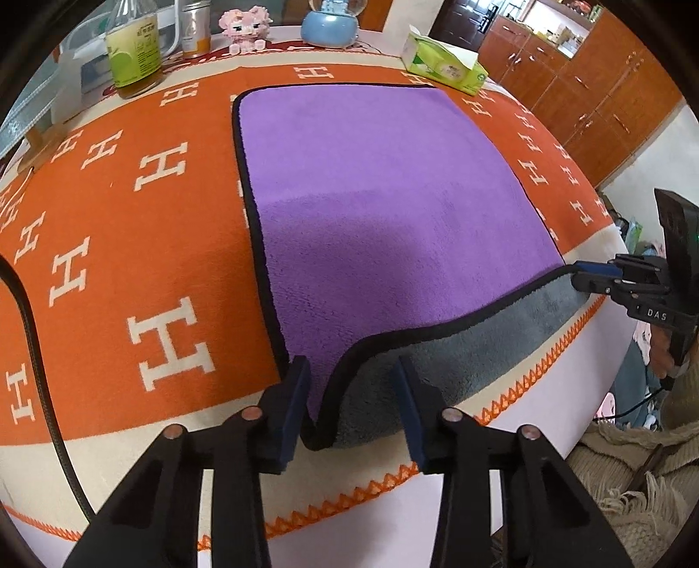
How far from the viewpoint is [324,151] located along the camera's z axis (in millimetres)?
191

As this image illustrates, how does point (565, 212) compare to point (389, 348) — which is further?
point (565, 212)

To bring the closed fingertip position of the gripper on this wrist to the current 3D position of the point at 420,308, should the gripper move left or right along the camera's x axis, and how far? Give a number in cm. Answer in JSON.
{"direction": "right", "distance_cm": 4.4}

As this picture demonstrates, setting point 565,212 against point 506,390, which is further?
point 565,212

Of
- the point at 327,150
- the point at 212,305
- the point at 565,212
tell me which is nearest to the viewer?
the point at 212,305

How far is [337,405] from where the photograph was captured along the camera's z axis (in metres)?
0.108

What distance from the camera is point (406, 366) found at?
0.108 metres

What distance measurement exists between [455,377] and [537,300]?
105 millimetres

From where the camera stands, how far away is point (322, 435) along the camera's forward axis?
10.8 cm

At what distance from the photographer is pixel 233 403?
12.2 centimetres

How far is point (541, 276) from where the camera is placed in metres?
0.198

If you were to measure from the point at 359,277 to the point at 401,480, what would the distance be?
4.77 inches

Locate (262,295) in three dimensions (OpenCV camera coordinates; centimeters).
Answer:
(-4.7, -0.1, 14.3)

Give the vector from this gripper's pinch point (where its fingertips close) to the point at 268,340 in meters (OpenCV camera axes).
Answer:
(-0.042, -0.011, 0.007)

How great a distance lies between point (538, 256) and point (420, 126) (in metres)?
0.179

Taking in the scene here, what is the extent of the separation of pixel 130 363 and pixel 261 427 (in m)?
0.106

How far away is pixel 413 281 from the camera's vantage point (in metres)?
0.164

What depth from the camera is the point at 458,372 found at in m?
0.134

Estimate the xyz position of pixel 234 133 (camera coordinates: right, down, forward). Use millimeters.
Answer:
(-97, -139, 185)

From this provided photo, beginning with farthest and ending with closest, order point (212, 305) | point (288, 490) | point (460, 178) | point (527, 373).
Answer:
point (460, 178) → point (527, 373) → point (212, 305) → point (288, 490)

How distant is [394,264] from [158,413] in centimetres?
16.5

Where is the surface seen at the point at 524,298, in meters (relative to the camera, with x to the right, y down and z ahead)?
(0.133, 0.002, 0.171)

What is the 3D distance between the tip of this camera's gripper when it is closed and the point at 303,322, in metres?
0.033

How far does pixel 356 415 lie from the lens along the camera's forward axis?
11.0cm

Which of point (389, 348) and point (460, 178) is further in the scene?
point (460, 178)

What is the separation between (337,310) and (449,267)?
8.6 cm

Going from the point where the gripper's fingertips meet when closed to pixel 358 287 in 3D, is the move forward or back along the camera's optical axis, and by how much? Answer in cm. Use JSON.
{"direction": "forward", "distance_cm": 2.4}
